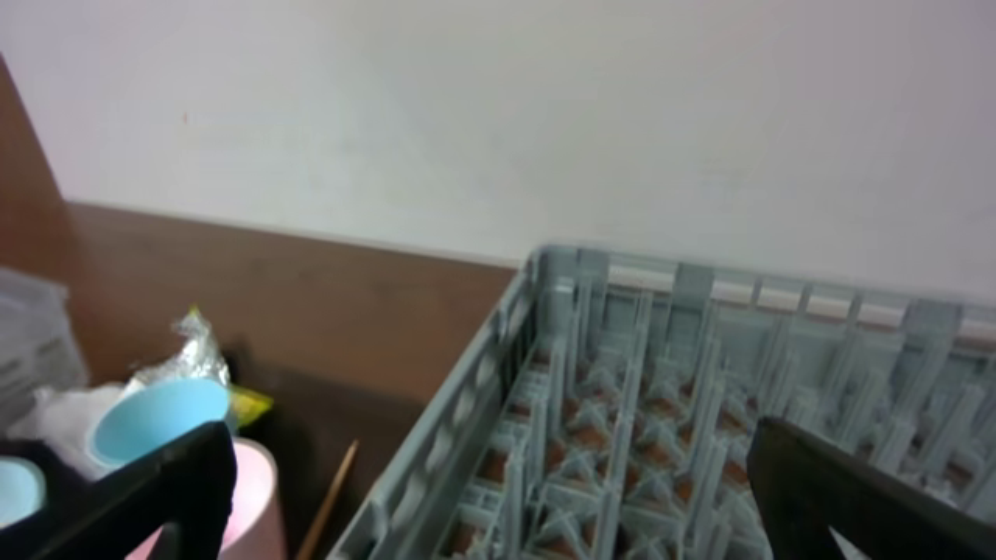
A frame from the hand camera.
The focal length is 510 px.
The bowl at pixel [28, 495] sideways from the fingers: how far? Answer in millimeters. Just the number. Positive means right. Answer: -285
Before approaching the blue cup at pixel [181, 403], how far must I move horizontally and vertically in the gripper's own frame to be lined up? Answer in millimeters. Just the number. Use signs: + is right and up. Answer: (-214, -149)
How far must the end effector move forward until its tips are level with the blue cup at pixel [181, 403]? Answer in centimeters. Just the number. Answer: 20.2
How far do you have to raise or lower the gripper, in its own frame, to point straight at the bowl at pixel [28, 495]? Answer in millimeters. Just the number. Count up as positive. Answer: -178
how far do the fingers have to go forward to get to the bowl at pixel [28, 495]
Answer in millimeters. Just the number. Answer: 150
